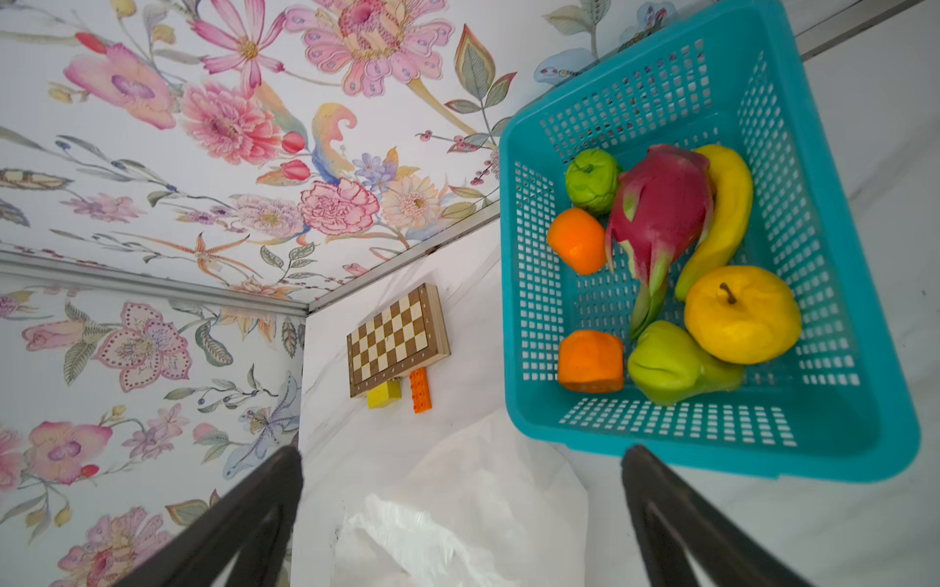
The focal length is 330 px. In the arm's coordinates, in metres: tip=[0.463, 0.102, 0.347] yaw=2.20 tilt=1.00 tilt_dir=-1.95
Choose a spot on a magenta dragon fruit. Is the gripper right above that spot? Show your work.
Magenta dragon fruit: at (661, 203)
Going straight down, the gripper lands at: (647, 418)
Error right in the picture ≈ 0.045 m
Error up in the picture ≈ 0.176 m
Picture right, in the arm's axes = (cos(yaw), sin(yaw)) = (cos(2.20), sin(2.20)) = (-0.589, 0.808)
Picture up, in the arm's axes = (-sin(yaw), cos(yaw)) = (-0.808, -0.589)
Move = error right * picture right + error up * picture up = 0.045 * (-0.589, 0.808) + 0.176 * (-0.808, -0.589) = (-0.169, -0.067) m
New position = tip + move = (0.463, 0.102) + (-0.169, -0.067) = (0.294, 0.035) m
Distance to move = sqrt((-0.169)^2 + (-0.067)^2) = 0.182 m
Lined up (within 0.02 m)? 0.182 >= 0.02, so no
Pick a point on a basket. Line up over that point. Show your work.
Basket: at (713, 458)
Going straight down, the gripper lands at: (647, 418)
Error right in the picture ≈ 0.044 m
Error up in the picture ≈ -0.022 m
Picture right, in the arm's axes = (cos(yaw), sin(yaw)) = (cos(2.20), sin(2.20)) = (-0.589, 0.808)
Picture up, in the arm's axes = (-sin(yaw), cos(yaw)) = (-0.808, -0.589)
Move = error right * picture right + error up * picture up = 0.044 * (-0.589, 0.808) + (-0.022) * (-0.808, -0.589) = (-0.008, 0.049) m
New position = tip + move = (0.463, 0.102) + (-0.008, 0.049) = (0.455, 0.151) m
Distance to move = sqrt((-0.008)^2 + 0.049^2) = 0.050 m
Already lined up (within 0.02 m)? 0.050 >= 0.02, so no
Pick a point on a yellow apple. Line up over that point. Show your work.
Yellow apple: at (742, 314)
Going straight down, the gripper lands at: (647, 418)
Error right in the picture ≈ 0.081 m
Error up in the picture ≈ 0.074 m
Picture right, in the arm's axes = (cos(yaw), sin(yaw)) = (cos(2.20), sin(2.20)) = (-0.589, 0.808)
Picture up, in the arm's axes = (-sin(yaw), cos(yaw)) = (-0.808, -0.589)
Move = error right * picture right + error up * picture up = 0.081 * (-0.589, 0.808) + 0.074 * (-0.808, -0.589) = (-0.108, 0.022) m
New position = tip + move = (0.463, 0.102) + (-0.108, 0.022) = (0.355, 0.124) m
Distance to move = sqrt((-0.108)^2 + 0.022^2) = 0.110 m
Already lined up (within 0.02 m)? 0.110 >= 0.02, so no
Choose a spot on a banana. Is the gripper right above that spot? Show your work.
Banana: at (727, 213)
Going straight down, the gripper lands at: (647, 418)
Error right in the picture ≈ 0.091 m
Error up in the picture ≈ 0.169 m
Picture right, in the arm's axes = (cos(yaw), sin(yaw)) = (cos(2.20), sin(2.20)) = (-0.589, 0.808)
Picture up, in the arm's axes = (-sin(yaw), cos(yaw)) = (-0.808, -0.589)
Move = error right * picture right + error up * picture up = 0.091 * (-0.589, 0.808) + 0.169 * (-0.808, -0.589) = (-0.190, -0.026) m
New position = tip + move = (0.463, 0.102) + (-0.190, -0.026) = (0.273, 0.076) m
Distance to move = sqrt((-0.190)^2 + (-0.026)^2) = 0.192 m
Lined up (within 0.02 m)? 0.192 >= 0.02, so no
